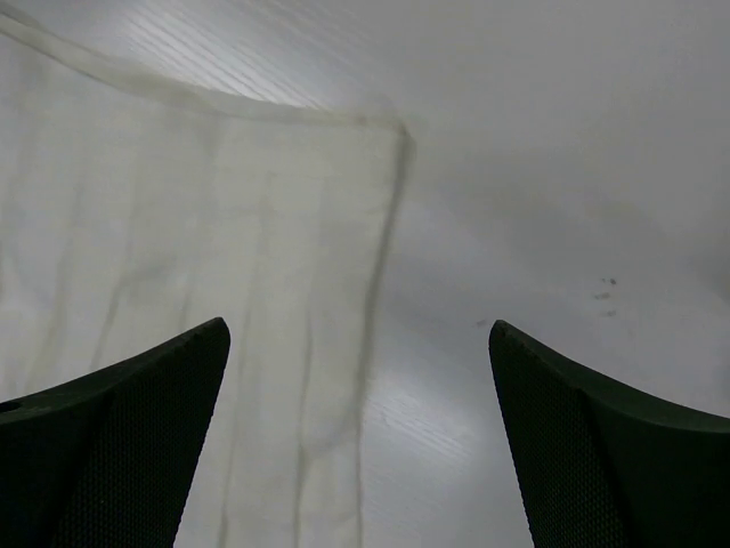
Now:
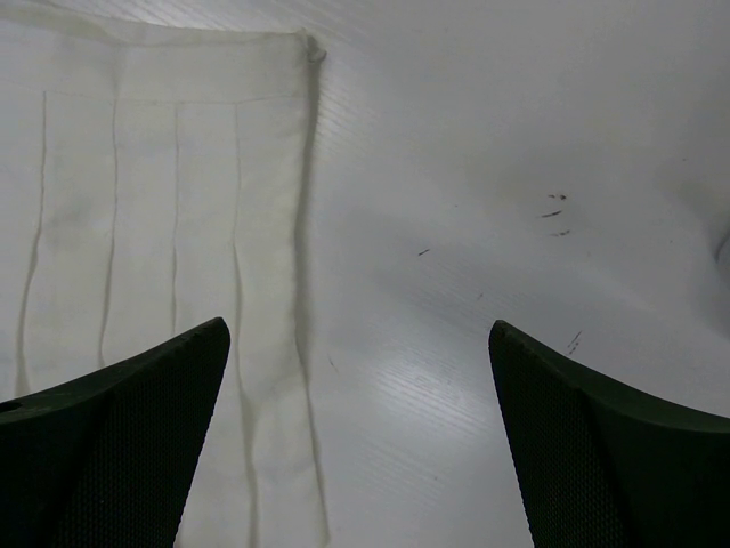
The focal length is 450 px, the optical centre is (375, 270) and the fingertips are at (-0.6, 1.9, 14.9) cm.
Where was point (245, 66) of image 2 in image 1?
[338, 145]
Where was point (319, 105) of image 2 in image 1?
[403, 189]
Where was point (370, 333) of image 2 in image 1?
[424, 395]
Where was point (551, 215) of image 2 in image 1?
[601, 296]
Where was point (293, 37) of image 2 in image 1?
[386, 123]
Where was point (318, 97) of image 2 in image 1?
[403, 181]
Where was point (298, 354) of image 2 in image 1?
[355, 412]
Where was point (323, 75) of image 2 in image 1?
[409, 165]
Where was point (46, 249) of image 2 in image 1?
[125, 302]
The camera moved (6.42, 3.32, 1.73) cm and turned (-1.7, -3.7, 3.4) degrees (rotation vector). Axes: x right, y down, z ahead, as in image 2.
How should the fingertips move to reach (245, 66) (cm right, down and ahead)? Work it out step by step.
Same point in image 1: (338, 145)
Lens distortion: small
Without the rotation = (338, 145) rotated by (1.7, 3.7, -3.4) degrees = (359, 133)
Parallax in x = 359 − 245 = 114 px
Pixels from centre = 359 − 375 = -16 px
Depth = (focal length × move right − pixels from centre × move ahead) / parallax = (450 × 6.42 − (-16) × 1.73) / 114 = (2889 − (-27.68)) / 114 = 2916.68 / 114 = 25.6 cm
Right of the camera = (x − centre x) × depth / focal length = (245 − 375) × 25.6 / 450 = -7.4 cm
Down from the camera = (y − centre y) × depth / focal length = (66 − 270) × 25.6 / 450 = -11.6 cm
From the fingertips = (right, down, depth) − fingertips = (-7.4, -11.6, 25.6) − (-0.6, 1.9, 14.9) = (-6.8, -13.5, 10.7) cm
Between the fingers? no
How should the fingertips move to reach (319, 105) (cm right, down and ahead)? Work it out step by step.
Same point in image 1: (403, 189)
Lens distortion: small
Without the rotation = (403, 189) rotated by (1.7, 3.7, -3.4) degrees = (427, 172)
Parallax in x = 427 − 319 = 108 px
Pixels from centre = 427 − 375 = 52 px
Depth = (focal length × move right − pixels from centre × move ahead) / parallax = (450 × 6.42 − 52 × 1.73) / 108 = (2889 − 89.96) / 108 = 2799.04 / 108 = 25.9 cm
Right of the camera = (x − centre x) × depth / focal length = (319 − 375) × 25.9 / 450 = -3.2 cm
Down from the camera = (y − centre y) × depth / focal length = (105 − 270) × 25.9 / 450 = -9.5 cm
From the fingertips = (right, down, depth) − fingertips = (-3.2, -9.5, 25.9) − (-0.6, 1.9, 14.9) = (-2.6, -11.4, 11.0) cm
Between the fingers? no
